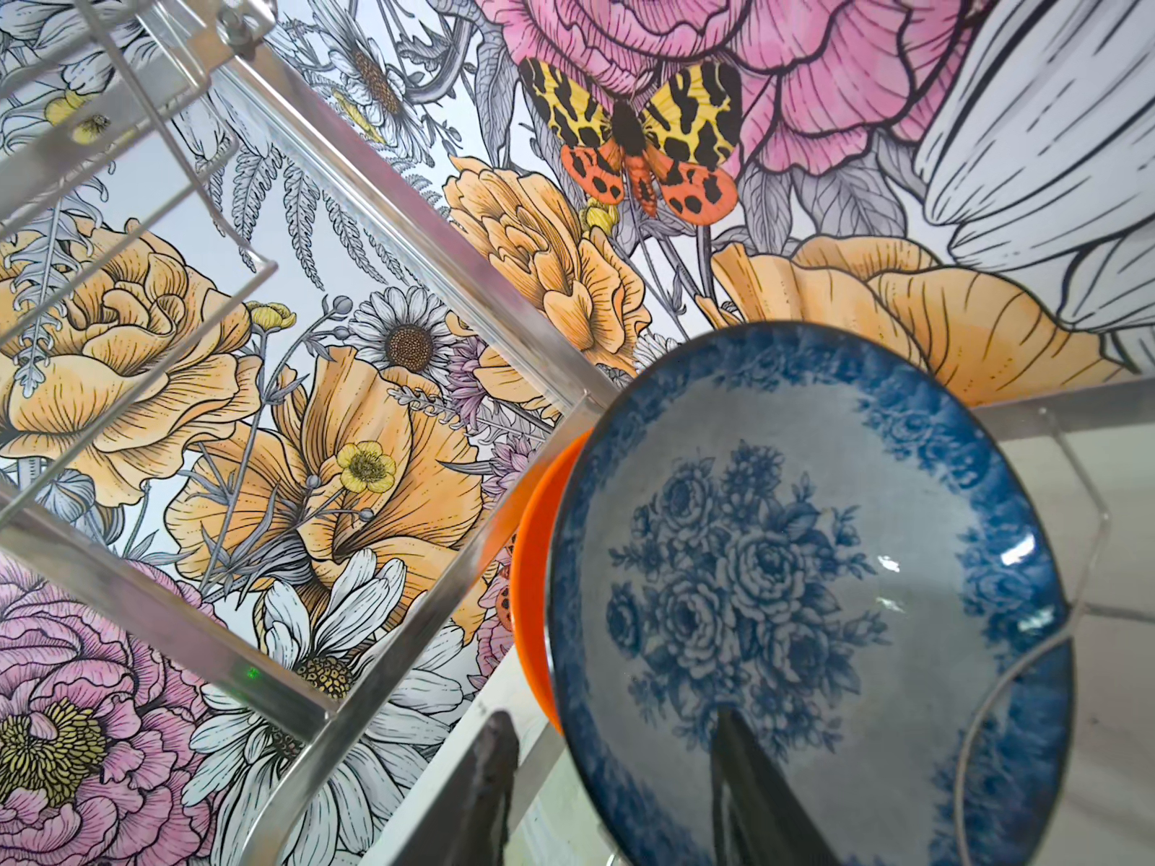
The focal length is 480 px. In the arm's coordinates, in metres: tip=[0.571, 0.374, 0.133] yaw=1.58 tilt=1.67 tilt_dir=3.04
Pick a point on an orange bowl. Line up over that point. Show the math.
Orange bowl: pixel (540, 512)
Where the gripper would land: (605, 736)
Gap right in the image ≈ -0.003 m
Gap up in the image ≈ 0.064 m
Image right, in the arm's axes = (cos(yaw), sin(yaw)) = (cos(1.58), sin(1.58)) = (-0.009, 1.000)
Image up, in the arm's axes = (-sin(yaw), cos(yaw)) = (-1.000, -0.009)
Move = gap right × image right + gap up × image up = -0.003 × (-0.009, 1.000) + 0.064 × (-1.000, -0.009) = (-0.064, -0.004) m
New position = tip + move = (0.571, 0.374) + (-0.064, -0.004) = (0.507, 0.370) m
Length of the move = √((-0.064)² + (-0.004)²) = 0.064 m
Already lined up (within 0.02 m)? 0.064 ≥ 0.02, so no
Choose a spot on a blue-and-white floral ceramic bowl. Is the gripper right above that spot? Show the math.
Blue-and-white floral ceramic bowl: pixel (800, 566)
Where the gripper would land: (605, 736)
Gap right in the image ≈ 0.043 m
Gap up in the image ≈ 0.046 m
Image right, in the arm's axes = (cos(yaw), sin(yaw)) = (cos(1.58), sin(1.58)) = (-0.009, 1.000)
Image up, in the arm's axes = (-sin(yaw), cos(yaw)) = (-1.000, -0.009)
Move = gap right × image right + gap up × image up = 0.043 × (-0.009, 1.000) + 0.046 × (-1.000, -0.009) = (-0.046, 0.043) m
New position = tip + move = (0.571, 0.374) + (-0.046, 0.043) = (0.525, 0.417) m
Length of the move = √((-0.046)² + 0.043²) = 0.063 m
Lined up (within 0.02 m)? 0.063 ≥ 0.02, so no
